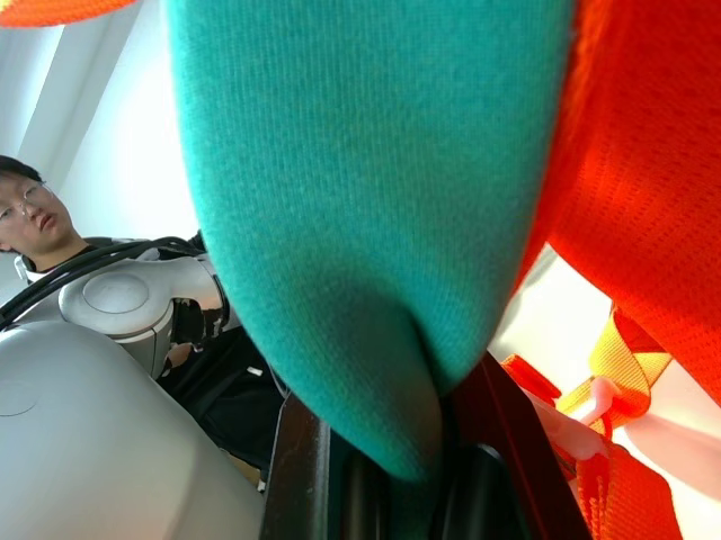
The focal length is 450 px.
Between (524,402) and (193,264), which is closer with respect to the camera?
(524,402)

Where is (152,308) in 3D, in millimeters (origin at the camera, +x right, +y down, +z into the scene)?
(-124, 24, 272)

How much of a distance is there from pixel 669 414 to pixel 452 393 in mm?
287

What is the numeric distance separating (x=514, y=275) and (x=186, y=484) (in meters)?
0.192

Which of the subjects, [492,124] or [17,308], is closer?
[492,124]

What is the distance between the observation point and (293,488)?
0.056 meters

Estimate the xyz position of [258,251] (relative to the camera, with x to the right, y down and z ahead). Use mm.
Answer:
(-11, -2, 53)

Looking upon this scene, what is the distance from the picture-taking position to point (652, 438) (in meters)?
0.278

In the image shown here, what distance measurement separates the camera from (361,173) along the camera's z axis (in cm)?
5.1

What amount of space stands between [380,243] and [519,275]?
20 mm

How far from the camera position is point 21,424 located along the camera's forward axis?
0.560 ft

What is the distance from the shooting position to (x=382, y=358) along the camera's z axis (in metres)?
0.056

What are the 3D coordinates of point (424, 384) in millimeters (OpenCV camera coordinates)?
(9, 15, 60)

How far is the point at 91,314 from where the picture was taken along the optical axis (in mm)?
253

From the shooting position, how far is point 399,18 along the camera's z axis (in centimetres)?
4.8

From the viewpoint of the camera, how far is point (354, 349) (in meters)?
0.055

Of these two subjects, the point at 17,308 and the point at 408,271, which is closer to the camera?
the point at 408,271

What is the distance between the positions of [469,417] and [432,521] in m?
0.015

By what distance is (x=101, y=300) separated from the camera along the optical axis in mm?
262

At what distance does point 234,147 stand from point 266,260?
0.044 ft
